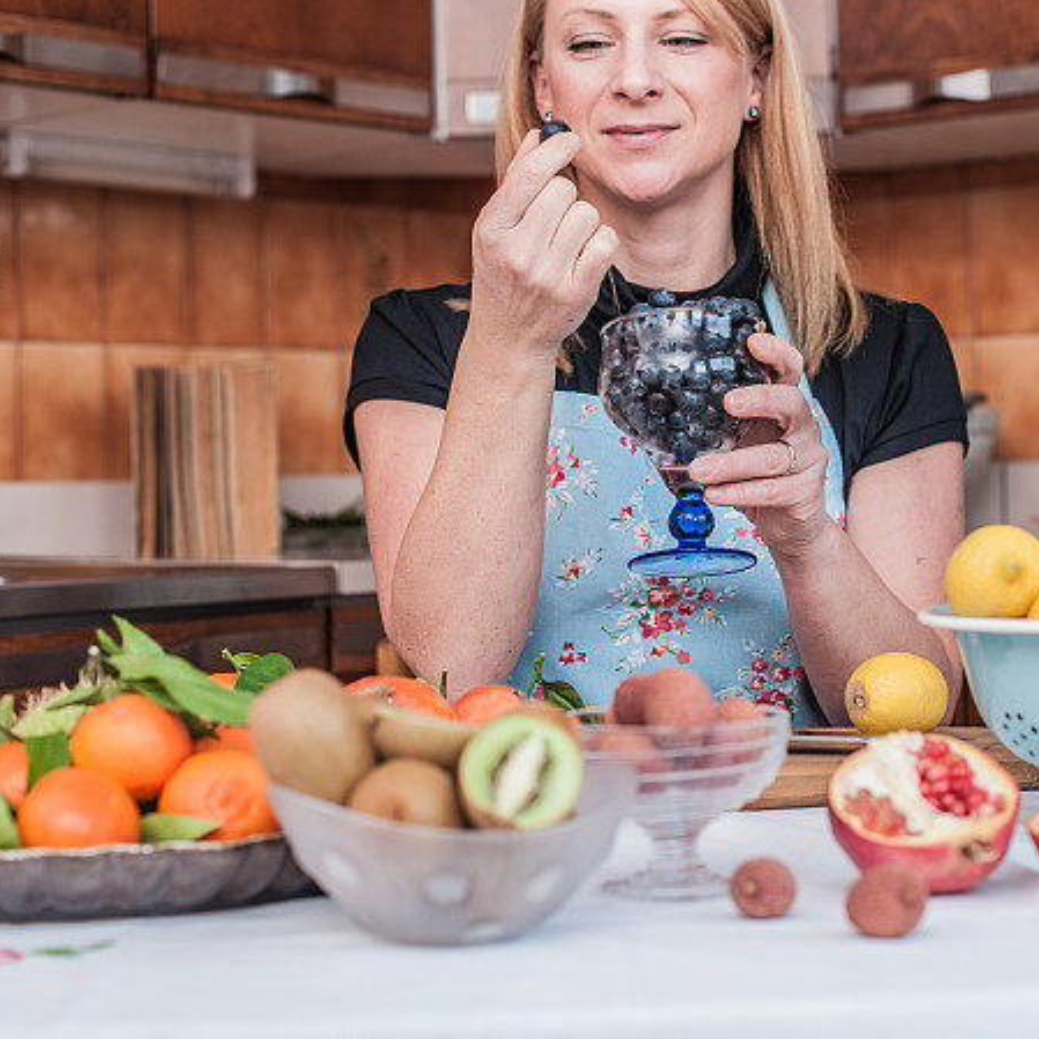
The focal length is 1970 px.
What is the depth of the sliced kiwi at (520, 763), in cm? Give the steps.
Opposite edges: (455, 772), (584, 772)
Real size: about 5.0 cm
Size in pixels = 584 - 455 = 129 px
Depth = focal length * real size / size in pixels = 1970 * 5.0 / 129 = 76.4 cm
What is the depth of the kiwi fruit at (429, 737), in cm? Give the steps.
Opposite edges: (368, 721), (476, 734)
Real size: about 4.3 cm
Size in pixels = sqrt((476 - 368)^2 + (734 - 721)^2) = 109 px
Depth = focal length * real size / size in pixels = 1970 * 4.3 / 109 = 77.7 cm
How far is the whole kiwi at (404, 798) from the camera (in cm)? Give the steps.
Opposite edges: (346, 800), (461, 815)
Real size: about 4.4 cm
Size in pixels = sqrt((461 - 346)^2 + (815 - 800)^2) = 116 px
Depth = focal length * real size / size in pixels = 1970 * 4.4 / 116 = 74.7 cm
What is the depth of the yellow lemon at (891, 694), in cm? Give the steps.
Opposite edges: (844, 694), (950, 694)
Real size: about 6.8 cm
Size in pixels = 950 - 844 = 106 px
Depth = focal length * real size / size in pixels = 1970 * 6.8 / 106 = 126.4 cm
